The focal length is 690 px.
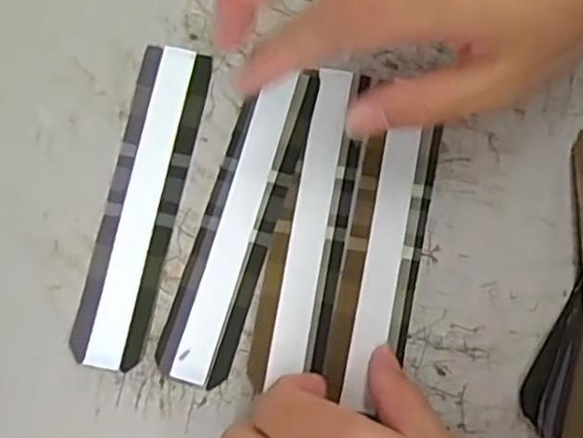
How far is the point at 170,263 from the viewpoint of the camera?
0.978 feet

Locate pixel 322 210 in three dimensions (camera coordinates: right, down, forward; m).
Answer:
(0.013, -0.004, 0.298)

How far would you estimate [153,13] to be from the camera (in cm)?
31.7

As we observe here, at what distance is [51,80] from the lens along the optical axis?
1.037ft

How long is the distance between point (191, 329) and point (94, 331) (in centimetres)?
4.2

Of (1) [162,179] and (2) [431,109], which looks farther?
(1) [162,179]

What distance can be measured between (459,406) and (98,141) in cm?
19.3

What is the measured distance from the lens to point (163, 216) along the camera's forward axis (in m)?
0.30

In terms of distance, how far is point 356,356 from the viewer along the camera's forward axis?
11.14 inches

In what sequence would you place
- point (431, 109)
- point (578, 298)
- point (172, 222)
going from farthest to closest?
point (172, 222)
point (578, 298)
point (431, 109)

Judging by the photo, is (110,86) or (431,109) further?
(110,86)

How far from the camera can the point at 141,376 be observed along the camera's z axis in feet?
0.95

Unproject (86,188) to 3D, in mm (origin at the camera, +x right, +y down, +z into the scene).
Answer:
(-90, -13, 304)

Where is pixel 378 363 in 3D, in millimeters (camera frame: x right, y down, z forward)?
(35, 57, 271)

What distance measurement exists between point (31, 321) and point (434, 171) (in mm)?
184

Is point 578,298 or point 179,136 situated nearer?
point 578,298

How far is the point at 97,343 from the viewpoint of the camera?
293 mm

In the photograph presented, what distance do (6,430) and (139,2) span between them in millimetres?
196

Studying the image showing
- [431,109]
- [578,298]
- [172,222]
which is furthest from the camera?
[172,222]

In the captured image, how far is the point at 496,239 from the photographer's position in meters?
0.29

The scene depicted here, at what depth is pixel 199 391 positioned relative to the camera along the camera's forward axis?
288 millimetres

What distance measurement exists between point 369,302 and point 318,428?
8.1 cm

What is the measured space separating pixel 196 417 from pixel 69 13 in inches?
7.53
